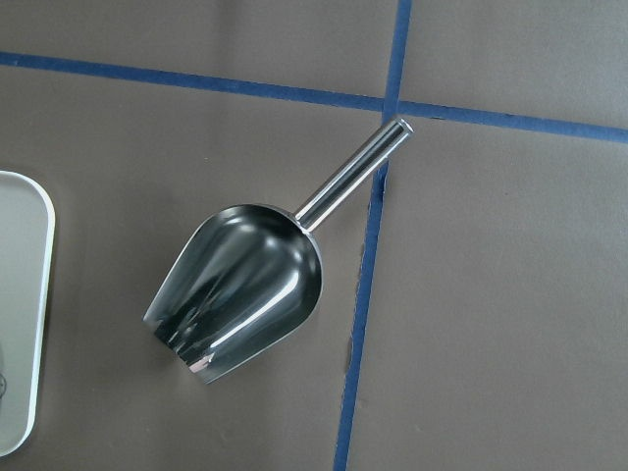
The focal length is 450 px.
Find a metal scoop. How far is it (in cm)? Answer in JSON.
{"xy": [242, 284], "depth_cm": 32.3}
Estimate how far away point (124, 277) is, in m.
0.36
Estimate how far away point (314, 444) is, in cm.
36.2
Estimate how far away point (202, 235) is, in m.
0.32
